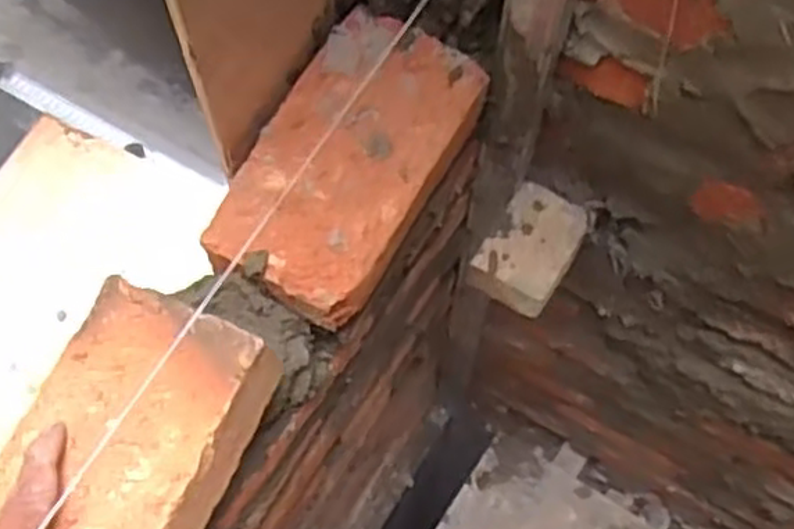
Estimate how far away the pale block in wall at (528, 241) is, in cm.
68.1
